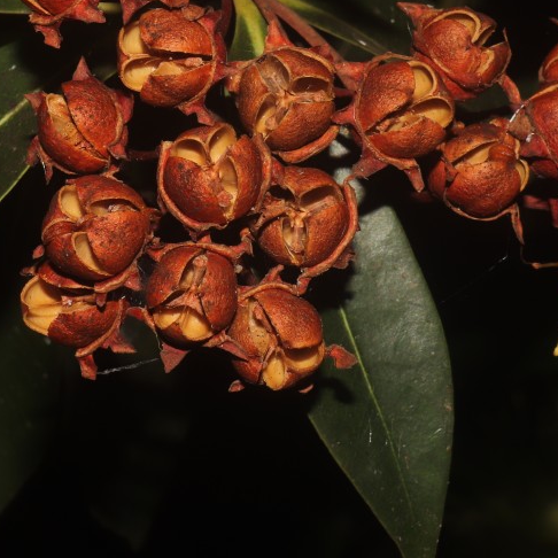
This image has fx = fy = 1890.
Jaw opening for the dried seed pod seen at <398, 114>?
0.5 inches
Give the depth of the dried seed pod seen at <398, 114> relative to the camera.
9.5 inches
